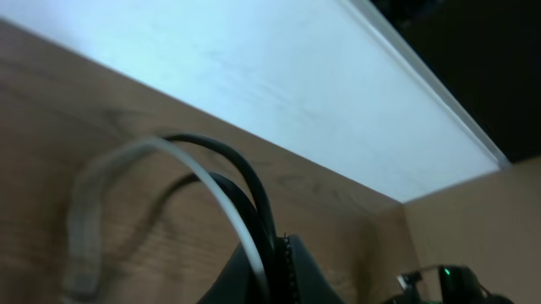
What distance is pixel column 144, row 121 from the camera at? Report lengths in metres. Around 0.512 m.
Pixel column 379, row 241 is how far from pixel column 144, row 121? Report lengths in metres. Close to 0.781 m.
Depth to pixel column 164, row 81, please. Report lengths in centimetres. 54.5 cm or so.
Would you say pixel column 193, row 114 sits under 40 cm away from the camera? no
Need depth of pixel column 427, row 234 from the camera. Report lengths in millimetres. Somewhere near 1019 mm.
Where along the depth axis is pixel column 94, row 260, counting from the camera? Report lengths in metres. About 0.369 m from the camera.
